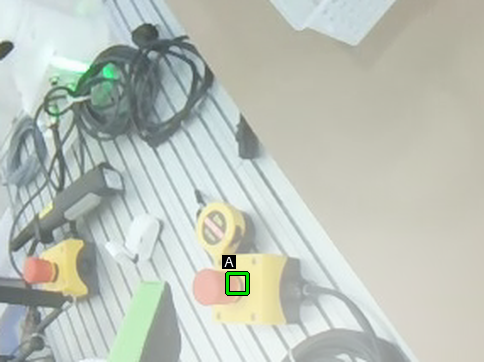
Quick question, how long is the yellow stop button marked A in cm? I'd put the yellow stop button marked A at 11.0cm.
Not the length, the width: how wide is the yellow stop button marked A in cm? 7.0cm
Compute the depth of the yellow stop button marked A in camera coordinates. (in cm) It's 60.5cm away.
